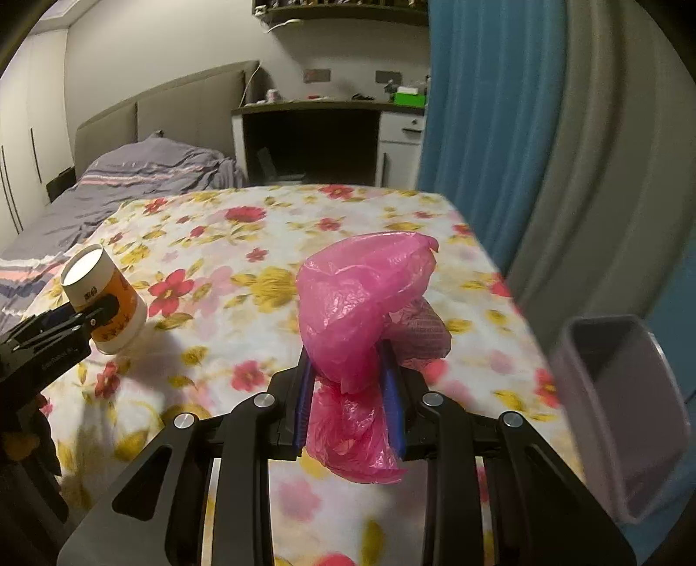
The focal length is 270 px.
Would you say the spot at pixel [494, 355] is behind the spot at pixel [557, 288], depth-wise, from the camera's view? Answer: No.
Is the spot at pixel [258, 116] more distant from the camera than 0.7 m? Answer: Yes.
Need the closer of the spot at pixel [198, 208] and the spot at pixel [331, 149] to the camera. Answer: spot at pixel [198, 208]
how far between the spot at pixel [463, 370] and the spot at pixel [557, 288]
Report lengths in meters. Digits only. Answer: 0.31
Give the depth of the spot at pixel [546, 263] relative to the camera. Report lengths in meters. Digits only. Answer: 0.37
